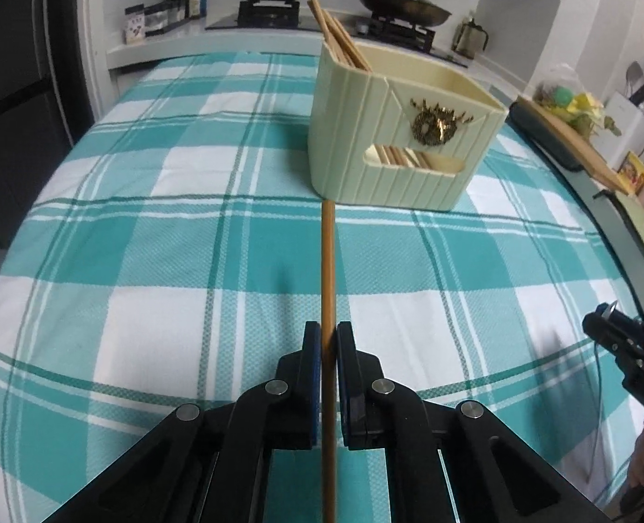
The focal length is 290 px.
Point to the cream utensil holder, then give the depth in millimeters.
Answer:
(397, 135), 199 millimeters

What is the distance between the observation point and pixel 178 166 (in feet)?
0.846

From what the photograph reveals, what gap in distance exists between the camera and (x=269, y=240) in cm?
22.0

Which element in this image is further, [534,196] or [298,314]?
[534,196]

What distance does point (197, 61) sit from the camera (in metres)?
0.469

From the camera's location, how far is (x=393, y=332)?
0.625 ft

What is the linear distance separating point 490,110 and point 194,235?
26.0cm

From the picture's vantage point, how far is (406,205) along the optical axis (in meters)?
0.266

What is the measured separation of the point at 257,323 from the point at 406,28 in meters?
0.971

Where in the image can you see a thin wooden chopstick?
(328, 256)

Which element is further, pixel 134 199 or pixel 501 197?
pixel 501 197

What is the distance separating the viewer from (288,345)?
0.175 meters

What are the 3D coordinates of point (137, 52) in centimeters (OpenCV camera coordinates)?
(-44.3, -49.5, 44.1)

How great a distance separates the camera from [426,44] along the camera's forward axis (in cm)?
68.3

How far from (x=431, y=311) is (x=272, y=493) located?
0.167 metres

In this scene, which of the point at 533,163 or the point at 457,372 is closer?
the point at 457,372

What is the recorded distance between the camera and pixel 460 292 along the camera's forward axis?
219 mm

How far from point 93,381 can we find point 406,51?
847 millimetres

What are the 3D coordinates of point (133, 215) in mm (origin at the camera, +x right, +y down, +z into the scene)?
(-168, -41, 214)
